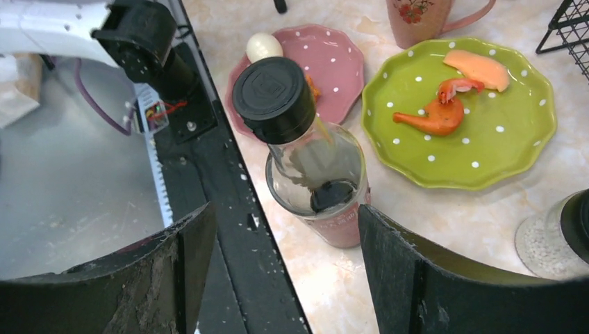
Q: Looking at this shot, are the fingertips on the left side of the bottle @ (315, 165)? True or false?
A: true
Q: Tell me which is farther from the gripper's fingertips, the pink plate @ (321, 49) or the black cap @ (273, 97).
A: pink plate
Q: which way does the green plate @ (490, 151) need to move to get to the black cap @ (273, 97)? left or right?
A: left
